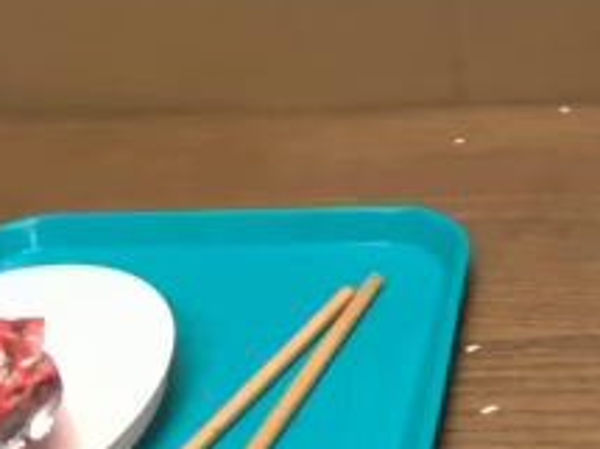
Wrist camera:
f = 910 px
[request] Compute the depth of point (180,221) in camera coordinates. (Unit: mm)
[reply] 525mm
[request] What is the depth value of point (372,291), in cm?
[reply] 44.1cm
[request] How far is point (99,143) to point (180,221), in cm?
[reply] 19.4cm
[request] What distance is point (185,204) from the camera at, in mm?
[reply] 576mm
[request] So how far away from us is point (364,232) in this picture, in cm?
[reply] 48.8cm
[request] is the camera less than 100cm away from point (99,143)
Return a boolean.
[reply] true
